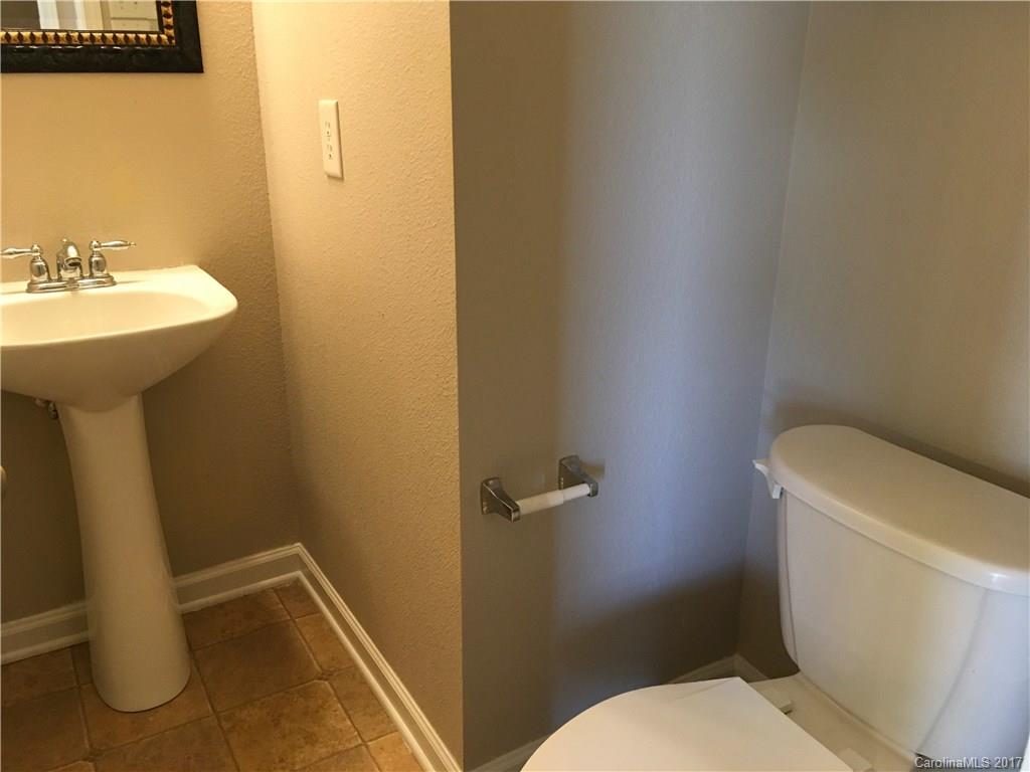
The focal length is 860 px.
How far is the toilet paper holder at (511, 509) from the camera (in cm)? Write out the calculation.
Opposite edges: (480, 505), (602, 471)
Real size ≈ 19.3 cm
Size in the image = √((602 − 480)² + (505 − 471)²) = 127 px
Depth = focal length × real size ÷ size in the image = 860 × 19.3 ÷ 127 = 130.7 cm
